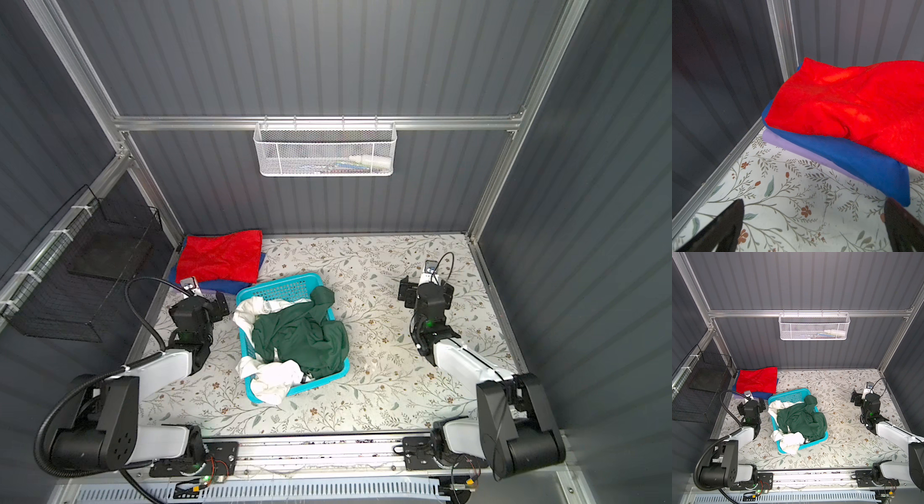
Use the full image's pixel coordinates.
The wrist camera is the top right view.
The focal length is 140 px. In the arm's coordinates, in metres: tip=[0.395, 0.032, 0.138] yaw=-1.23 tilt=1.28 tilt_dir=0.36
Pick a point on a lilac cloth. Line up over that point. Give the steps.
Lilac cloth: pixel (786, 144)
Where the gripper would land: (818, 244)
Gap right in the picture ≈ -0.054 m
Gap up in the picture ≈ 0.137 m
Picture right, in the arm's axes = (cos(yaw), sin(yaw)) = (cos(-1.23), sin(-1.23)) = (0.334, -0.942)
Picture up, in the arm's axes = (-sin(yaw), cos(yaw)) = (0.942, 0.334)
Move = gap right * picture right + gap up * picture up = -0.054 * (0.334, -0.942) + 0.137 * (0.942, 0.334) = (0.111, 0.097) m
New position = tip + move = (0.395, 0.032) + (0.111, 0.097) = (0.506, 0.129) m
Length of the move = sqrt(0.111^2 + 0.097^2) = 0.147 m
Already lined up (within 0.02 m)? 0.147 >= 0.02, so no
